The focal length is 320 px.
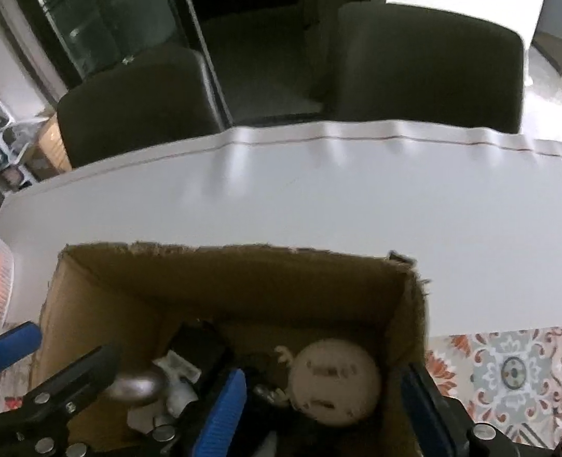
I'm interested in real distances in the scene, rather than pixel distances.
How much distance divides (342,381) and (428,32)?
563 millimetres

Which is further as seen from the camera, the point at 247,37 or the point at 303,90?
the point at 247,37

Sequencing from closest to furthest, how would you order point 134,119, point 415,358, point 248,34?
point 415,358 < point 134,119 < point 248,34

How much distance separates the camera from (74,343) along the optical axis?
192 mm

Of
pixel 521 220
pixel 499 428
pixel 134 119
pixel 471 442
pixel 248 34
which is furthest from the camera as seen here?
pixel 248 34

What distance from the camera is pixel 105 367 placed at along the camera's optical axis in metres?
0.120

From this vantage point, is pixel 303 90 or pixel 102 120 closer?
pixel 102 120

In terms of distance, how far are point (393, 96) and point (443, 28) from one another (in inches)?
6.63

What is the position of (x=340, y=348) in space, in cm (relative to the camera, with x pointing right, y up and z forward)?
(4.3, -8.7, 21.9)

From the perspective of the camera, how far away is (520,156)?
0.352 m

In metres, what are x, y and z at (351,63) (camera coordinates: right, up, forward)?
(0.114, 0.305, 0.518)

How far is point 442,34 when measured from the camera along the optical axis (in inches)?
17.32

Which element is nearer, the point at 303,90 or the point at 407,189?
the point at 407,189

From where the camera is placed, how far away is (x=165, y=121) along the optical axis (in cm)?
49.0

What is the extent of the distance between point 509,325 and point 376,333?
145mm

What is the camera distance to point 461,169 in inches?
13.87

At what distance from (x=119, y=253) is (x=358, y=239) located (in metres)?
0.231

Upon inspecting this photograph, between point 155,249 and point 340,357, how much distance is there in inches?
5.78

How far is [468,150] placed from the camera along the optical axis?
0.368 meters

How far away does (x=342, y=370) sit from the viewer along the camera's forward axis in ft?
0.686

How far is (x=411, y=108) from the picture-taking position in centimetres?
53.4

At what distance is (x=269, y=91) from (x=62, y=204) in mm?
1454

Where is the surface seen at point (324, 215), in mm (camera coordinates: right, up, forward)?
(47, 14, 348)
